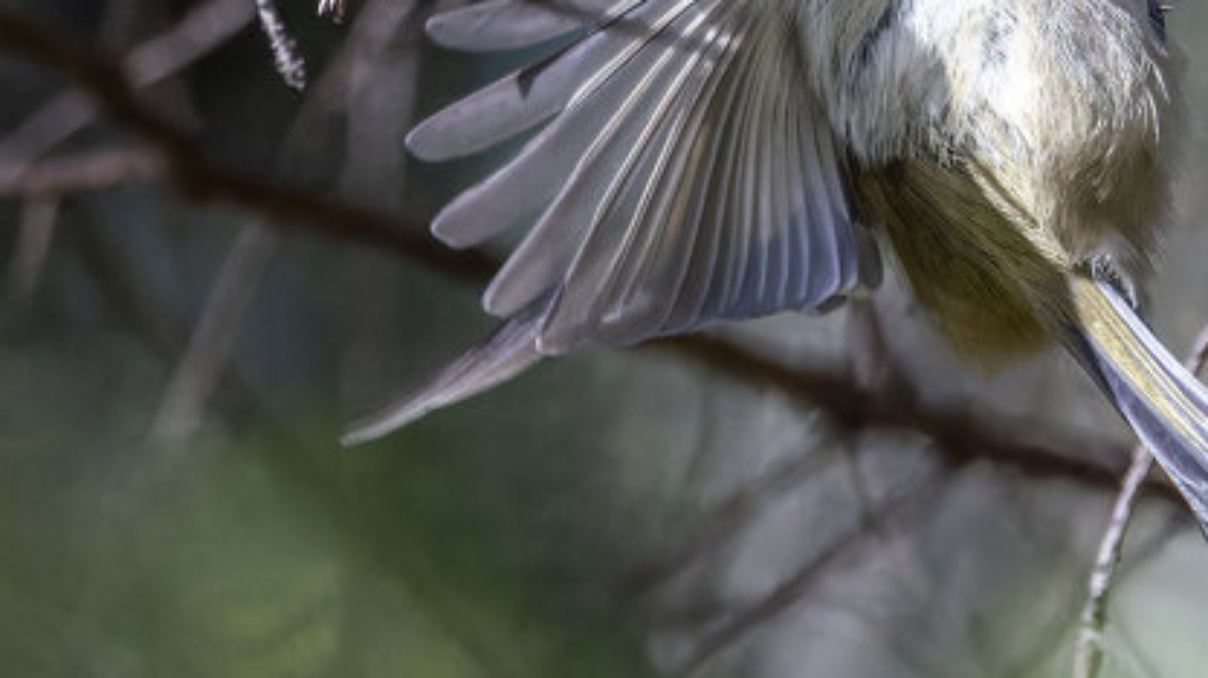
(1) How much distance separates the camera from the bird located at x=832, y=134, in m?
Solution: 0.388m
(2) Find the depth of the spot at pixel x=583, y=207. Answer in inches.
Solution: 13.4in
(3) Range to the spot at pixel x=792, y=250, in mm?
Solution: 366mm
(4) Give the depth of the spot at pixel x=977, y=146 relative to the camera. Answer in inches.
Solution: 15.6in
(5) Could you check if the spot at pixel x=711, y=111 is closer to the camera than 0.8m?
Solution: yes
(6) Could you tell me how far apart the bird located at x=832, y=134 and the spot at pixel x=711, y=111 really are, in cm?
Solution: 2.5cm
